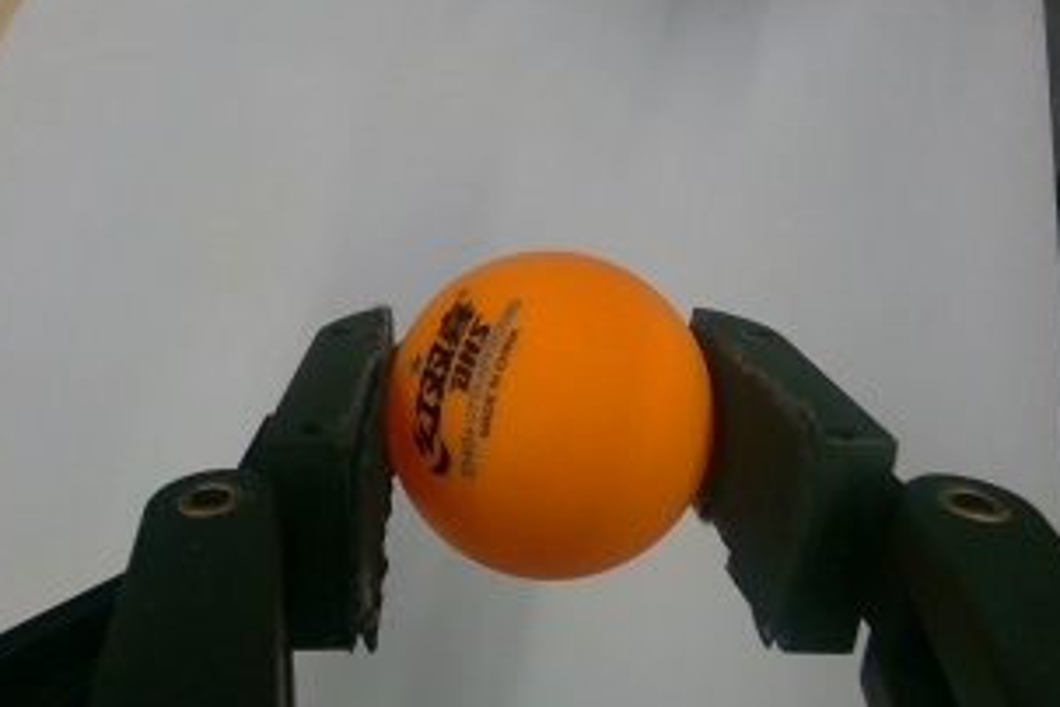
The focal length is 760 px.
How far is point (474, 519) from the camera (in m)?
0.07
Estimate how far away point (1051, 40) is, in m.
1.01
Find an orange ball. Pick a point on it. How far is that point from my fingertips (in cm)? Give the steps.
Where the fingertips would meet: pixel (540, 372), depth ~ 11.4 cm
Orange ball: pixel (550, 400), depth ~ 7.1 cm
Ahead = object depth - fingertip depth = 7.1 - 11.4 = -4.3 cm
Right of the fingertips ~ -0.3 cm
Down from the fingertips ~ 0.0 cm
Straight-line distance = sqrt(ahead**2 + right**2 + down**2) = sqrt((-4.3)**2 + (-0.3)**2 + 0.0**2) = 4.3 cm
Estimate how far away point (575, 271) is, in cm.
8.1
